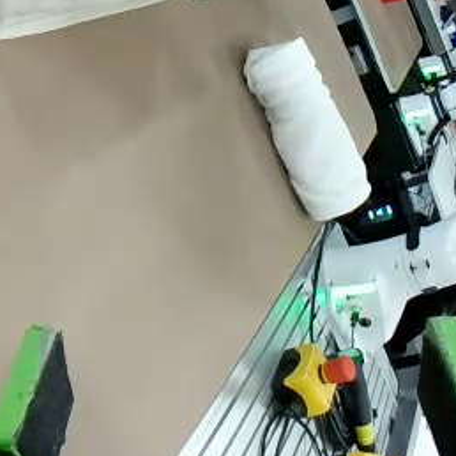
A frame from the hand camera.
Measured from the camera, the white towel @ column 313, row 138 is 71.3cm away.
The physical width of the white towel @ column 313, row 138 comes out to 8.1cm.
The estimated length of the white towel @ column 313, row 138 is 20.7cm.
